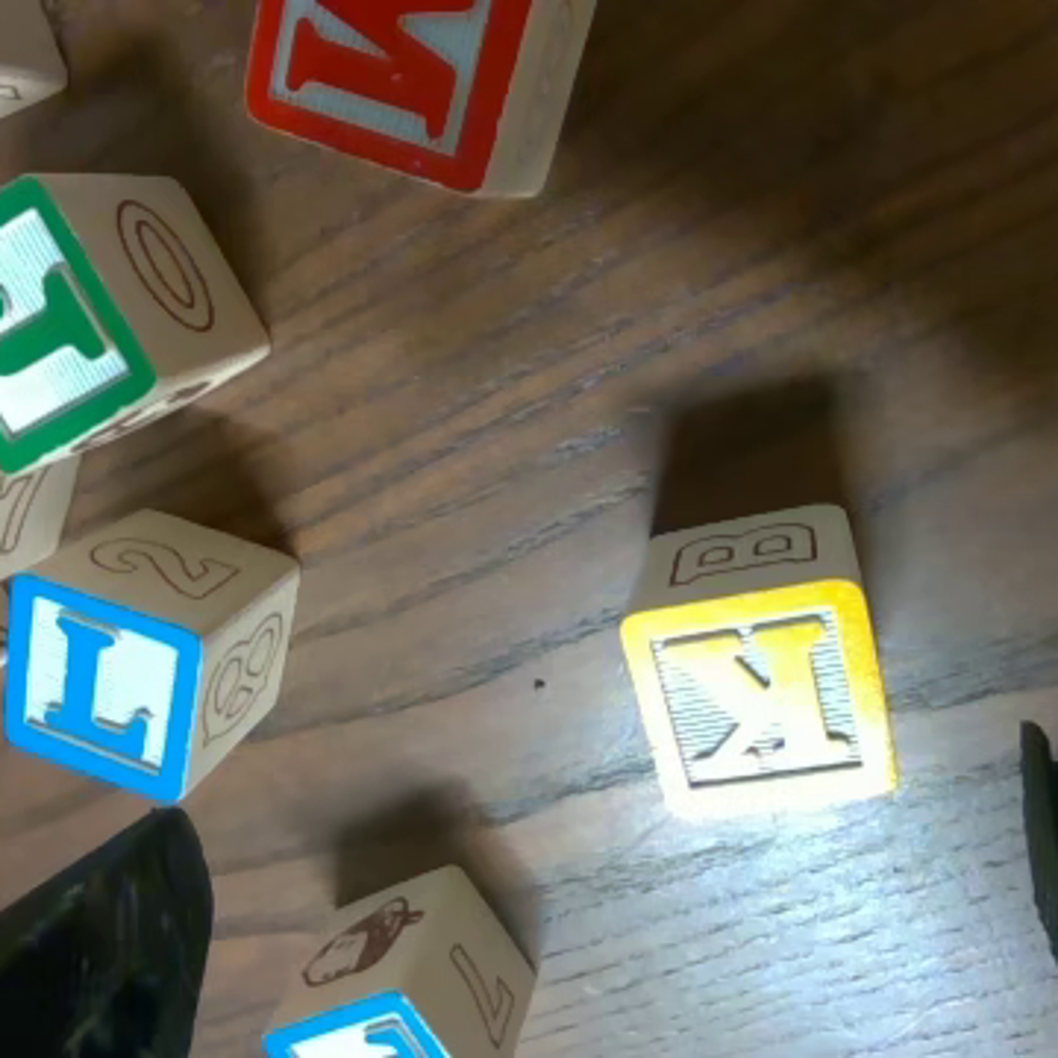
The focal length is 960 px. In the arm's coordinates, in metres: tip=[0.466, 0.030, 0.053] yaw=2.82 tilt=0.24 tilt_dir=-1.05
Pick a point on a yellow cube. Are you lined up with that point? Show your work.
Yellow cube: at (750, 645)
Going straight down, the gripper lands at: (635, 734)
Gap right in the picture ≈ 0.014 m
Gap up in the picture ≈ 0.013 m
Picture right, in the arm's axes = (cos(yaw), sin(yaw)) = (cos(2.82), sin(2.82)) = (-0.949, 0.316)
Picture up, in the arm's axes = (-sin(yaw), cos(yaw)) = (-0.316, -0.949)
Move = gap right * picture right + gap up * picture up = 0.014 * (-0.949, 0.316) + 0.013 * (-0.316, -0.949) = (-0.017, -0.008) m
New position = tip + move = (0.466, 0.030) + (-0.017, -0.008) = (0.449, 0.022) m
Length of the move = sqrt((-0.017)^2 + (-0.008)^2) = 0.019 m
Lined up (within 0.02 m)? 0.019 < 0.02, so yes
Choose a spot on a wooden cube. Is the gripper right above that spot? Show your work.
Wooden cube: at (154, 612)
Going straight down, the gripper lands at: (635, 734)
Gap right in the picture ≈ -0.069 m
Gap up in the picture ≈ 0.011 m
Picture right, in the arm's axes = (cos(yaw), sin(yaw)) = (cos(2.82), sin(2.82)) = (-0.949, 0.316)
Picture up, in the arm's axes = (-sin(yaw), cos(yaw)) = (-0.316, -0.949)
Move = gap right * picture right + gap up * picture up = -0.069 * (-0.949, 0.316) + 0.011 * (-0.316, -0.949) = (0.062, -0.032) m
New position = tip + move = (0.466, 0.030) + (0.062, -0.032) = (0.528, -0.002) m
Length of the move = sqrt(0.062^2 + (-0.032)^2) = 0.070 m
Lined up (within 0.02 m)? 0.070 >= 0.02, so no
